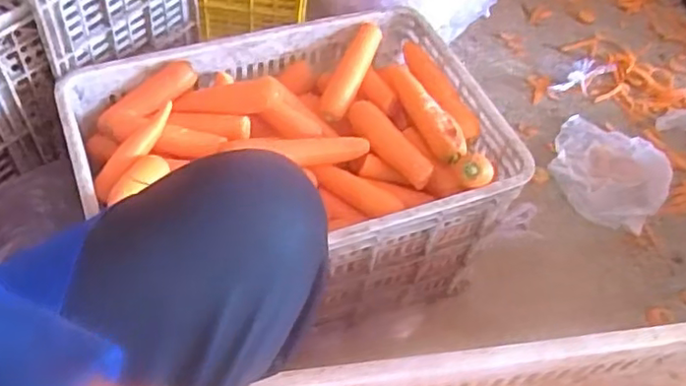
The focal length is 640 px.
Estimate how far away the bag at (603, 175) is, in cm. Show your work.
Endpoints: (552, 159), (666, 200)
True size ≈ 21.4 cm
Apparent size = sqrt((666 - 552)^2 + (200 - 159)^2) = 121 px
Distance from the camera = focal length * true size / apparent size = 640 * 21.4 / 121 = 113.2 cm
